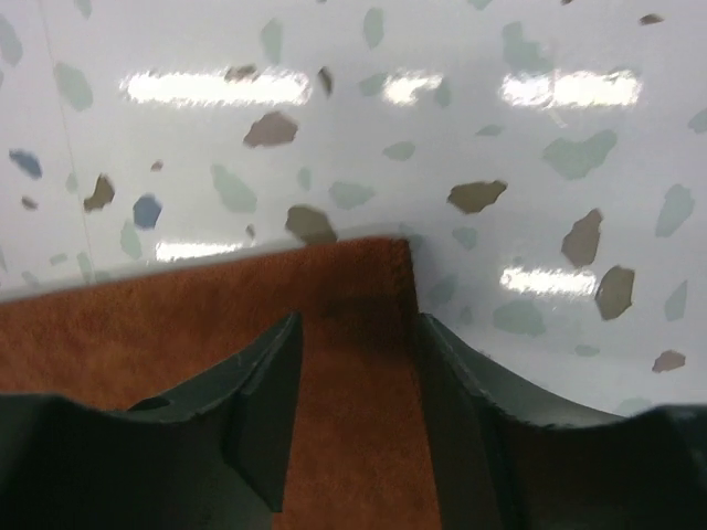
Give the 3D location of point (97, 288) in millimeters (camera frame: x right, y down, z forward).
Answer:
(-115, 7, 188)

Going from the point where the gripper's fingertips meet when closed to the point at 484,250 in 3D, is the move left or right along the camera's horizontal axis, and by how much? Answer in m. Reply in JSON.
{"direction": "right", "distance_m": 0.046}

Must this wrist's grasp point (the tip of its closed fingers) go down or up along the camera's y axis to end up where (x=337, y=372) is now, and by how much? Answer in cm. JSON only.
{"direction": "down", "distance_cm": 2.2}

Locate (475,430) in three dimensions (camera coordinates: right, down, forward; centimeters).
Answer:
(1.9, 2.7, 7.4)

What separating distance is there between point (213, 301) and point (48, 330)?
0.09m

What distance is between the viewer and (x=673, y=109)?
0.432 feet

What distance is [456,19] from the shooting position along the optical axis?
0.14m

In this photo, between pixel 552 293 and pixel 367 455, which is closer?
pixel 552 293

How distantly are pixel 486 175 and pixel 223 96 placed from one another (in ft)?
0.32

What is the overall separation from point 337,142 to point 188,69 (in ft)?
0.20

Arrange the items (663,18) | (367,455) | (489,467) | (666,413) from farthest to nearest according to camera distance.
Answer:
(367,455), (663,18), (489,467), (666,413)

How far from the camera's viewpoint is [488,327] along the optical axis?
6.56 inches

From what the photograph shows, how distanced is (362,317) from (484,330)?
0.05 meters

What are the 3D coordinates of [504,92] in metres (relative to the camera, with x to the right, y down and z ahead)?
(0.046, -0.058, 0.139)

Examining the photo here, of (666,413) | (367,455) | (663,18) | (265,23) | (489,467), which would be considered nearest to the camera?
(666,413)

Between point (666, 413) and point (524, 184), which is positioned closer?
point (666, 413)

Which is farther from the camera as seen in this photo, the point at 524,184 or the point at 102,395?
the point at 102,395

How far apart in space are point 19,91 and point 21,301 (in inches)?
3.61

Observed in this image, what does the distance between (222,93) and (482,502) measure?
0.495 feet

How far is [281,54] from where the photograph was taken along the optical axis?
14.8 centimetres

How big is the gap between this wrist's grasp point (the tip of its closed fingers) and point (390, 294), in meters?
0.02

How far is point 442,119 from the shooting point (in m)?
0.14

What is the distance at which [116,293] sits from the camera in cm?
18.4

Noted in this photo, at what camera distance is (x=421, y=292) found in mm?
167

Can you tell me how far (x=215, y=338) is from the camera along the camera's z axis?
6.98 inches

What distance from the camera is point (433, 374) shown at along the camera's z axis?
116 millimetres

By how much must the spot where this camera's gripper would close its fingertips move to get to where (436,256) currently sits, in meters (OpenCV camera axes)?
(0.029, -0.023, 0.012)
